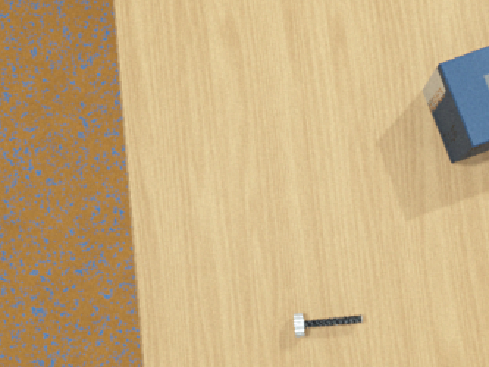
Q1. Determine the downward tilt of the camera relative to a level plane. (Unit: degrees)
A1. 78 degrees

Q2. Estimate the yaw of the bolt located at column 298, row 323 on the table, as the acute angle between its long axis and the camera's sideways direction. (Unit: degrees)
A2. 5 degrees

